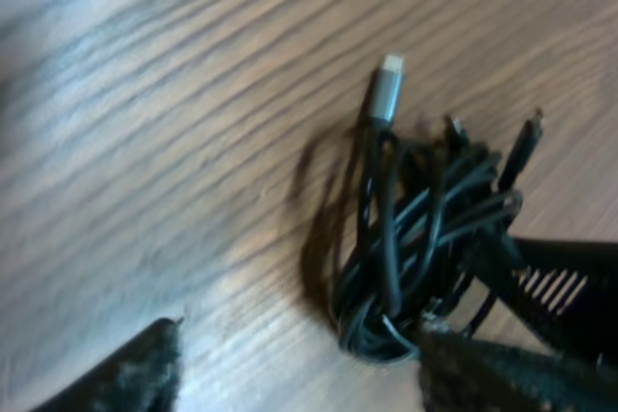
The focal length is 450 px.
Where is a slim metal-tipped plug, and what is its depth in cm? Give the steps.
Location: (390, 74)
Edges: (378, 126), (394, 55)
Size in pixels = sqrt((394 - 378)**2 + (126 - 55)**2) = 73 px
Actual size ~ 3.2 cm
Depth = focal length * actual size / size in pixels = 450 * 3.2 / 73 = 19.7 cm
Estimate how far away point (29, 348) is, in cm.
13.2
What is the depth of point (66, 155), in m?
0.126
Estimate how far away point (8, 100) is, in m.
0.115
